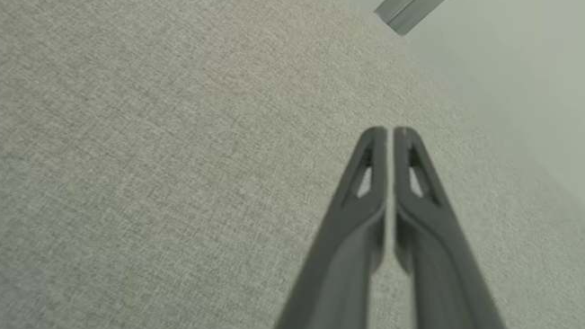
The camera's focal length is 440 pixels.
Question: Give me the range from the camera to the surface at (214, 70). Give it in inches.
Answer: 9.9 inches

Question: Please compare the surface at (476, 154) and the surface at (37, 318) and say which is nearer to the camera.
Answer: the surface at (37, 318)

Question: nearer the camera? the surface at (19, 215) or the surface at (188, 119)
Answer: the surface at (19, 215)

Question: Judge whether the surface at (27, 93) lies more than 10 inches away from the camera. Return a boolean.
Answer: false

Question: Tell me the distance from the camera to the surface at (181, 258). Give it in inches.
Answer: 7.7 inches

Question: Estimate the true distance between the surface at (188, 119) and the surface at (181, 258). Give it in inches.
Answer: 2.7 inches

